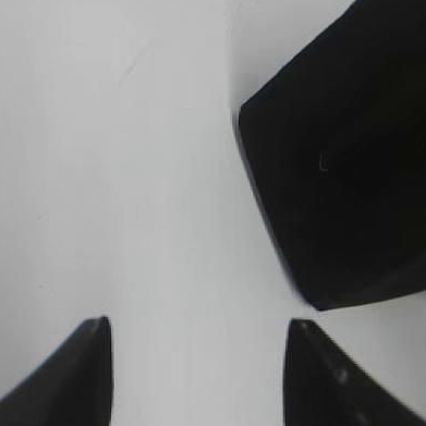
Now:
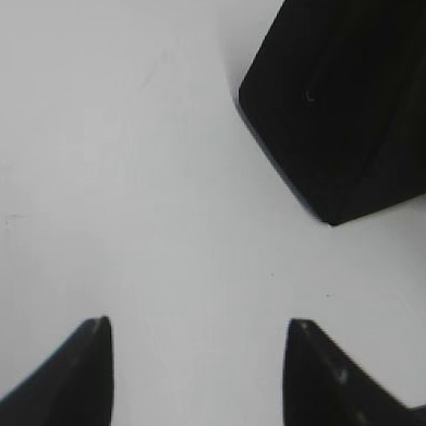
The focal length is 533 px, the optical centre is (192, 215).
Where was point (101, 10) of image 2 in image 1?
out of view
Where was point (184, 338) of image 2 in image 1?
out of view
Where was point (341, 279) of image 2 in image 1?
hidden
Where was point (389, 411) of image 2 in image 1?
on the gripper
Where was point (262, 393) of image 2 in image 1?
out of view
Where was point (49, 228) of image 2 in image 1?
out of view
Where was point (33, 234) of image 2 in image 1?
out of view
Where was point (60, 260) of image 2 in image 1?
out of view
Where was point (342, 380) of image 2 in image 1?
on the gripper
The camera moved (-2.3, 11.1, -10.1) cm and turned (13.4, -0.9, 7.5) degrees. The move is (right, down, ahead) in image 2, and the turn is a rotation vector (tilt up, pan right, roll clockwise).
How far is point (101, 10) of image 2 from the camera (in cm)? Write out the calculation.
In image 1: out of view, so can't triangulate
Estimated depth ≈ 53.5 cm
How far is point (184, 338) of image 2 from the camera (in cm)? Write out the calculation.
In image 1: out of view, so can't triangulate
Estimated depth ≈ 34.7 cm
